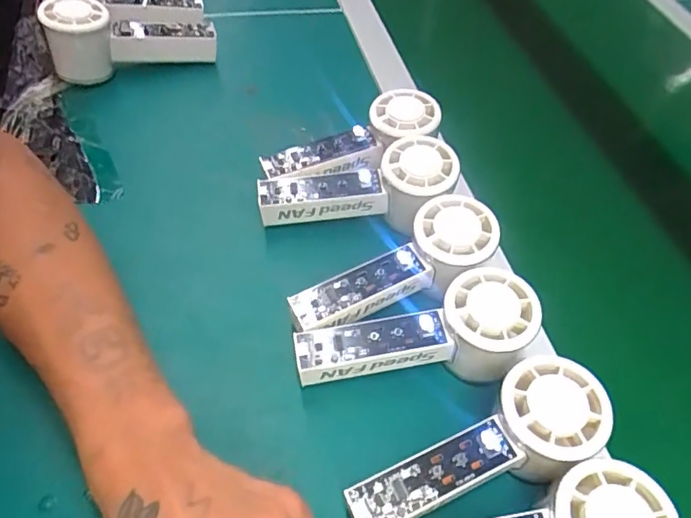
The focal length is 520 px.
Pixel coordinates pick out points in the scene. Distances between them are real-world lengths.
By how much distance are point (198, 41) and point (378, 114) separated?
21.3 centimetres

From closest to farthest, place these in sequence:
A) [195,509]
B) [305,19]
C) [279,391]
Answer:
[195,509] → [279,391] → [305,19]

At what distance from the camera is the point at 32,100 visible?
47.8cm

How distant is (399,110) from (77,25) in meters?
0.31

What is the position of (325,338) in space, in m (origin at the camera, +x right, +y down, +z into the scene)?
(-0.012, 0.049, 0.320)

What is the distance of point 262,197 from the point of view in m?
0.39

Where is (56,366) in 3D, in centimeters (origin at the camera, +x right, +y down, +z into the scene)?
(-15.5, 5.8, 28.1)

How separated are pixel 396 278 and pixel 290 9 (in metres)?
0.43

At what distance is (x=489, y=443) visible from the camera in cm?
28.3

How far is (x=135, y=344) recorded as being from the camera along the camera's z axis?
0.29 metres

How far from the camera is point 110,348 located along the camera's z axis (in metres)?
0.29

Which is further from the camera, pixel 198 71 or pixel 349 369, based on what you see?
pixel 198 71

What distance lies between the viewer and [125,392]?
276 millimetres

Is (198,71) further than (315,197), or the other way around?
(198,71)

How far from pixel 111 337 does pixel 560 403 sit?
0.813 ft

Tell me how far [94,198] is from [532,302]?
0.34m

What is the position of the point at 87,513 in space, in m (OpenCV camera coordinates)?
(-0.141, 0.138, 0.285)

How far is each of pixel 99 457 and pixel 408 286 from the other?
206 mm

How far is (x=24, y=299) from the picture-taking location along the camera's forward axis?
293 millimetres

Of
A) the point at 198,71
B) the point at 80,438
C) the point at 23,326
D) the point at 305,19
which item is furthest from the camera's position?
the point at 305,19

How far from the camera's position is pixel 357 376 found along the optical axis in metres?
0.34

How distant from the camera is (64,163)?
1.428 ft
